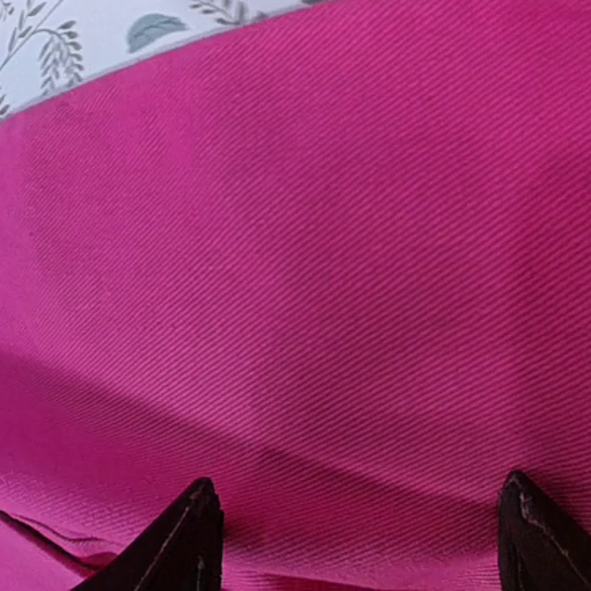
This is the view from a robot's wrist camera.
Find the offset of the pink cloth at <365, 252> from the fingertip point, expressed in the gripper frame. In centimeters, please. Answer in a sentence.
Answer:
Move the gripper 0.1cm to the right, 4.8cm up and 2.5cm forward.
